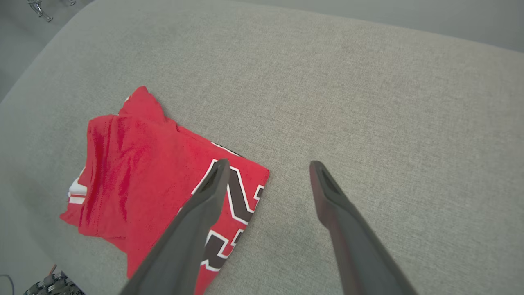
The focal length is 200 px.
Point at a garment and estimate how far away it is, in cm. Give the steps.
Pixel: (150, 161)
Edge pixels: (119, 248), (195, 134)
Size in the image = √((195 - 119)² + (248 - 134)²) = 137 px
True size ≈ 15.2 cm
Distance = focal length · true size / size in the image = 200 · 15.2 / 137 = 22.2 cm
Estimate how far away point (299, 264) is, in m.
0.188
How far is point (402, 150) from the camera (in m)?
0.204
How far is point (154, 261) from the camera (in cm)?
5.7
